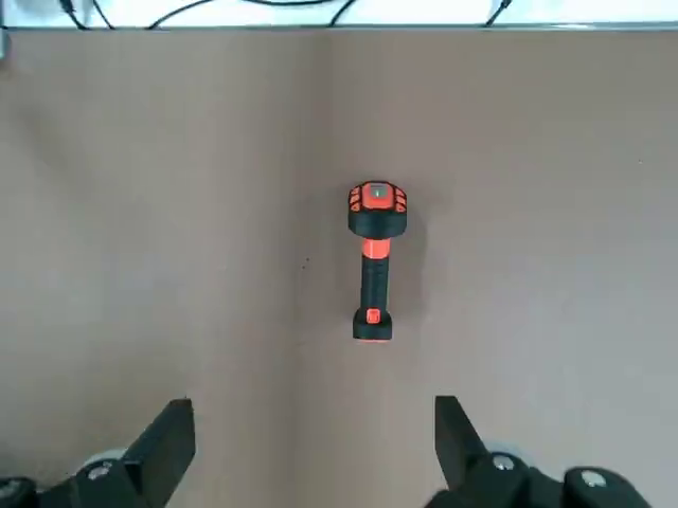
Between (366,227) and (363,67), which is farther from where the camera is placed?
(363,67)

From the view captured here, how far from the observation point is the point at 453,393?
0.558m

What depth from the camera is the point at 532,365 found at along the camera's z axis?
547 mm

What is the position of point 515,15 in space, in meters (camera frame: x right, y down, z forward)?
(0.218, -0.300, 0.506)

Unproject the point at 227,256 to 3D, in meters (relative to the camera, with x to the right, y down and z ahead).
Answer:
(-0.155, 0.001, 0.563)

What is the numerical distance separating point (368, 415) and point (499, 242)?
0.969ft

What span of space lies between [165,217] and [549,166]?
1.682 feet

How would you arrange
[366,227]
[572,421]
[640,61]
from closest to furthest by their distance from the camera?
[366,227], [640,61], [572,421]

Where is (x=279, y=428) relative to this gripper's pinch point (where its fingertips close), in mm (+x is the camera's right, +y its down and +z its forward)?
(-79, 191, 426)

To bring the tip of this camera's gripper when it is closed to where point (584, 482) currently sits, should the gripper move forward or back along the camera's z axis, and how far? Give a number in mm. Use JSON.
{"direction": "back", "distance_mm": 65}

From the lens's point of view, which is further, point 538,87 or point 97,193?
point 97,193

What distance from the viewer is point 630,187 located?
0.516 m

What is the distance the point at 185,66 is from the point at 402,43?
0.935 feet

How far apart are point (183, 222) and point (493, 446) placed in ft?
1.724

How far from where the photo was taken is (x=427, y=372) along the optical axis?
558 mm

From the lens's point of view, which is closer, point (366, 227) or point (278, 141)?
point (366, 227)

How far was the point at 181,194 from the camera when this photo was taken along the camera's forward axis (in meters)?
0.559

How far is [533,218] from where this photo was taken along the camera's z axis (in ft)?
1.733

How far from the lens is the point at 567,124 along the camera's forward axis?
514 millimetres

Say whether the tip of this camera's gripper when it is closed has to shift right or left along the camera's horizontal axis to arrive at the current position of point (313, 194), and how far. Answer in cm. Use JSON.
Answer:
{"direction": "left", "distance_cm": 2.8}

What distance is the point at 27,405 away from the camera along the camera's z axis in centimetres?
60.7

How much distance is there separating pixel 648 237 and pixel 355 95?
16.44 inches

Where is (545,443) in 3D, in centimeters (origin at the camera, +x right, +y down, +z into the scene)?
(28.0, 25.8, 55.6)

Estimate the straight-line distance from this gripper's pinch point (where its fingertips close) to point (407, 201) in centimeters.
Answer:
41.4

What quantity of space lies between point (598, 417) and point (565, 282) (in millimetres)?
192

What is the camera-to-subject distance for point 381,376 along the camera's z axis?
22.19 inches

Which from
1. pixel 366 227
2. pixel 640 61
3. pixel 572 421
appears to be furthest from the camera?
pixel 572 421
